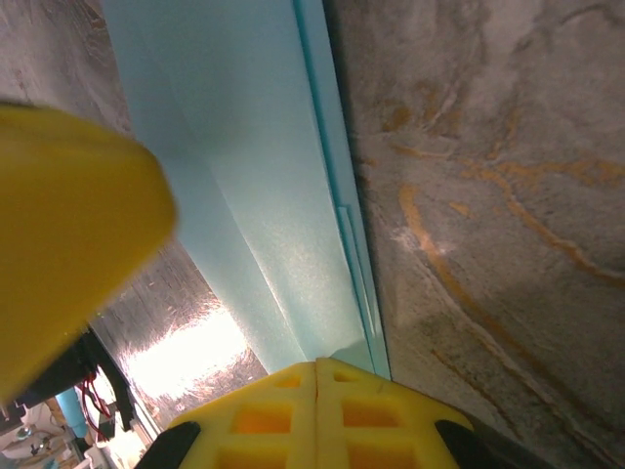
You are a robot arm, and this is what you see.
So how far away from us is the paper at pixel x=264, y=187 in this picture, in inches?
3.4 in.
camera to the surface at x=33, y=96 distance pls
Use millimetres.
238 mm.
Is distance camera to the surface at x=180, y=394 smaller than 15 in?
Yes.
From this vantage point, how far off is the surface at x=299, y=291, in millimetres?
90 mm.
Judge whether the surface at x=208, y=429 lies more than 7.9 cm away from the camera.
No.
